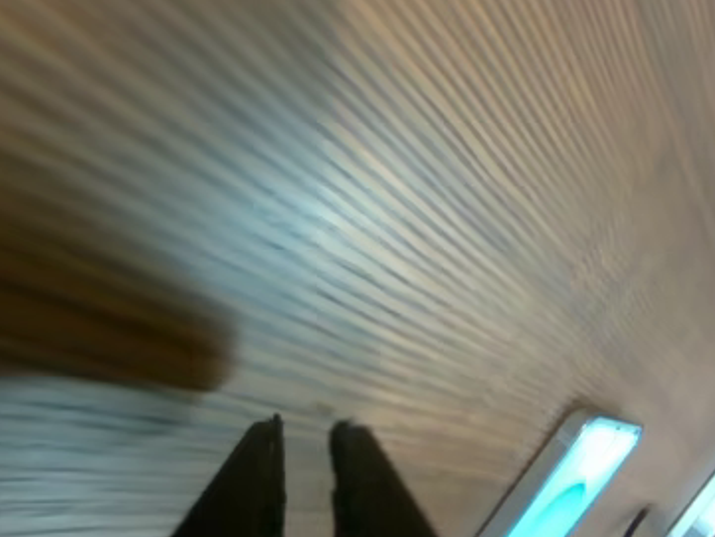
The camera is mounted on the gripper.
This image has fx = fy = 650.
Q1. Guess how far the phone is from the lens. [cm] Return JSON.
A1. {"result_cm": 21.9}

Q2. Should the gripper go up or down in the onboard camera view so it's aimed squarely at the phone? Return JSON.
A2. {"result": "down"}

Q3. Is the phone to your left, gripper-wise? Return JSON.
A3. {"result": false}

